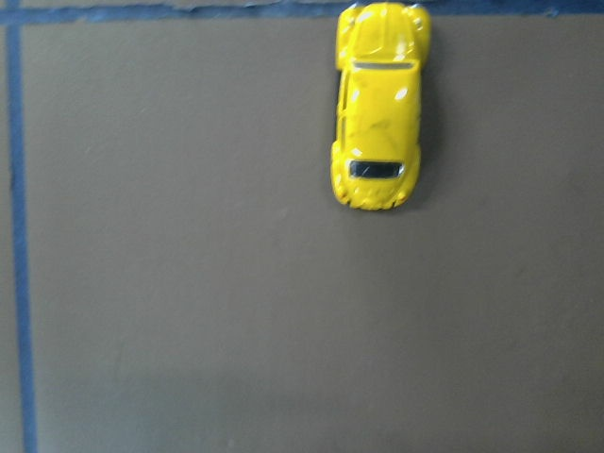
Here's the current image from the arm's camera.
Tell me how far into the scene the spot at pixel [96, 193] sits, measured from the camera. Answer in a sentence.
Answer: The spot at pixel [96, 193] sits about 264 mm away.
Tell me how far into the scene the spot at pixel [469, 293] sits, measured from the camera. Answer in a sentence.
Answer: The spot at pixel [469, 293] sits about 250 mm away.
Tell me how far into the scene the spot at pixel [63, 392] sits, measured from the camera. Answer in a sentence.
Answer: The spot at pixel [63, 392] sits about 280 mm away.
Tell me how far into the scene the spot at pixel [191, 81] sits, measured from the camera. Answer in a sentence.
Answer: The spot at pixel [191, 81] sits about 251 mm away.
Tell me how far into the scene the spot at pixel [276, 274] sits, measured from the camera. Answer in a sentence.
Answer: The spot at pixel [276, 274] sits about 259 mm away.
